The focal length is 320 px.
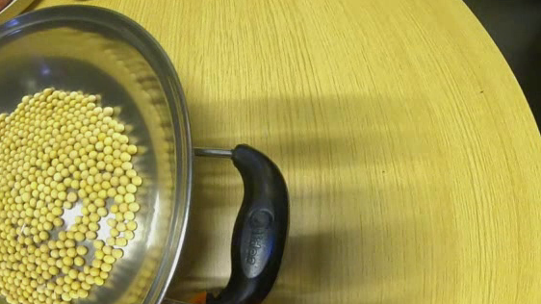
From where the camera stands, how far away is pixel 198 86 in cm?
21.8

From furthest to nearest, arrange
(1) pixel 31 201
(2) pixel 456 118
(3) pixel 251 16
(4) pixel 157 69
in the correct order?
(3) pixel 251 16 → (2) pixel 456 118 → (1) pixel 31 201 → (4) pixel 157 69

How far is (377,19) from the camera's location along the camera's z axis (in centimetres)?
26.0

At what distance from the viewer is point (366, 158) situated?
0.198 metres

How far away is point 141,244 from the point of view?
16.1 centimetres

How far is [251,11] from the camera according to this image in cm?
25.6

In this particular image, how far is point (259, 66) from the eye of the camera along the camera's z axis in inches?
8.92

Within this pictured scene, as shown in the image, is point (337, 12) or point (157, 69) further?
point (337, 12)

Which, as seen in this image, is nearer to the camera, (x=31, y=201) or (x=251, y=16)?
(x=31, y=201)

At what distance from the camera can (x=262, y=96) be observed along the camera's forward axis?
8.45 inches

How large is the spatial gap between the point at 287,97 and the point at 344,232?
0.109 metres

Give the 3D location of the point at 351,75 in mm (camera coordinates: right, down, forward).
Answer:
(64, -66, 227)

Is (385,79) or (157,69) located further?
(385,79)

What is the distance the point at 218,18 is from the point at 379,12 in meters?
0.158

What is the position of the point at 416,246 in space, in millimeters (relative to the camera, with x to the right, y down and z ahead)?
(96, 65, 174)

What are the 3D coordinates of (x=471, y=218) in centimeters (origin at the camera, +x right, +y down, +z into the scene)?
(14.7, 5.0, 18.3)

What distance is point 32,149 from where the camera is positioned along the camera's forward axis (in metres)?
0.179

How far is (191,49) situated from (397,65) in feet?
0.558

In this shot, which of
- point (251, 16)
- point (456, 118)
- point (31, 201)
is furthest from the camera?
point (251, 16)

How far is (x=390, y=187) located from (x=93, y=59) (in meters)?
0.224

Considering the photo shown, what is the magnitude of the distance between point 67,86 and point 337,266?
0.786 feet

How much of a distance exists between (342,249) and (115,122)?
0.173 meters

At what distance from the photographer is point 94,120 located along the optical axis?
0.625 ft
